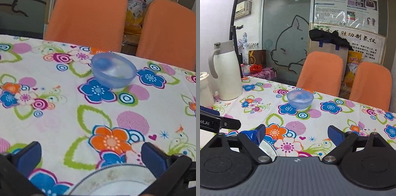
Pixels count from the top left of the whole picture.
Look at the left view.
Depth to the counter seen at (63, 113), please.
The depth is 31.6 cm.
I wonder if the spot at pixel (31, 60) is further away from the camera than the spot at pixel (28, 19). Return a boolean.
False
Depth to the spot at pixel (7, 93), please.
Roughly 31.2 cm.
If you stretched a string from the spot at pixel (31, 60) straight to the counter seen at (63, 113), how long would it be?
The distance is about 17.4 cm.
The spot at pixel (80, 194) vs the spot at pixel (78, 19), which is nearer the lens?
The spot at pixel (80, 194) is closer to the camera.
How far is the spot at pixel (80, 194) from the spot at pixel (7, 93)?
approx 22.4 cm
